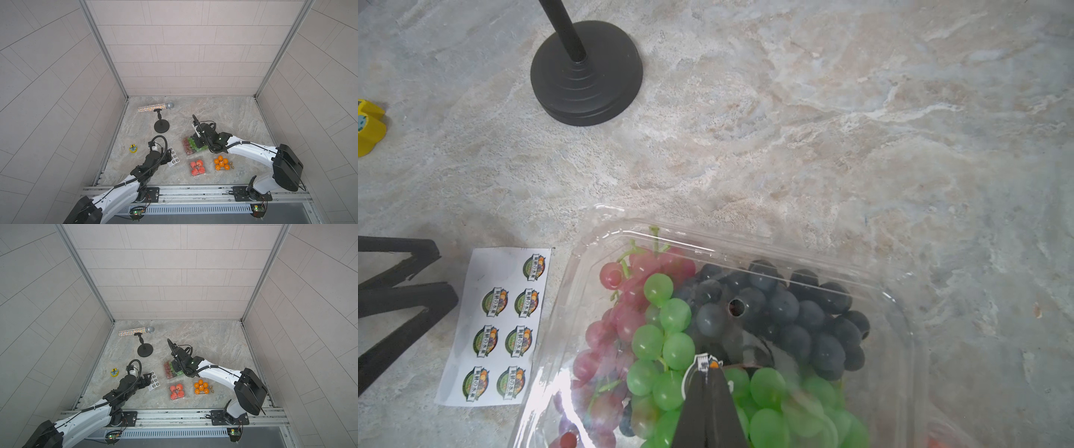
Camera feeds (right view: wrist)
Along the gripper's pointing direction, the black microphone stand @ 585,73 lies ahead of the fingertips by 232 millimetres.
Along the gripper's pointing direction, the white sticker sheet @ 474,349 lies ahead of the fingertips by 87 millimetres.
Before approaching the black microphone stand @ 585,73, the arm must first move 122 millimetres to the left and 113 millimetres up.
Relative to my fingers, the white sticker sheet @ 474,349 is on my left.
